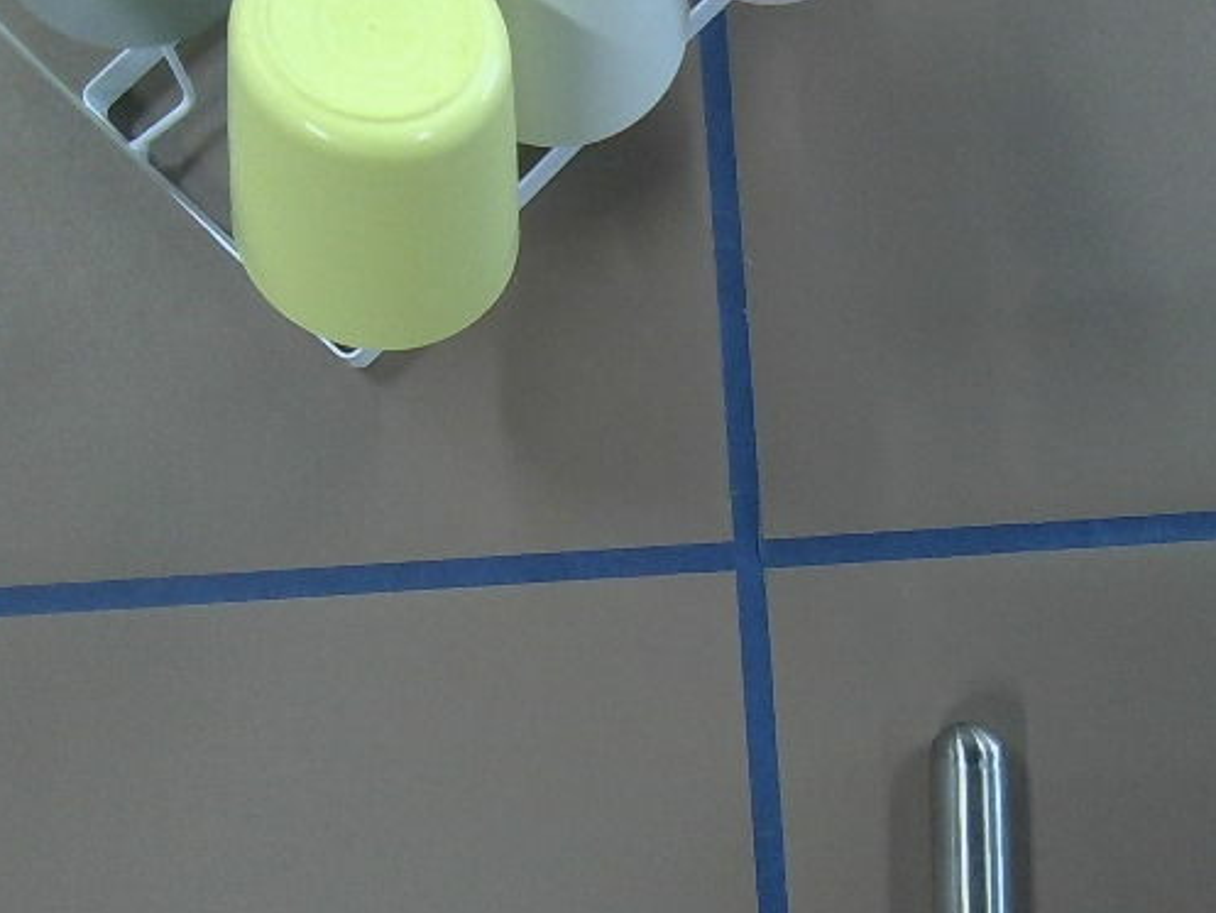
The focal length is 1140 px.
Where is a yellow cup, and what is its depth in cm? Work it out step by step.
Position in the image: (370, 96)
Edge pixels: (231, 162), (515, 162)
Size in pixels = 515 - 231 = 284 px
Actual size ≈ 6.3 cm
Distance from the camera = focal length * actual size / size in pixels = 1140 * 6.3 / 284 = 25.3 cm
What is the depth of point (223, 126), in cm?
39.2
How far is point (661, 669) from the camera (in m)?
0.381
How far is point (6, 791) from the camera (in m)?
0.378
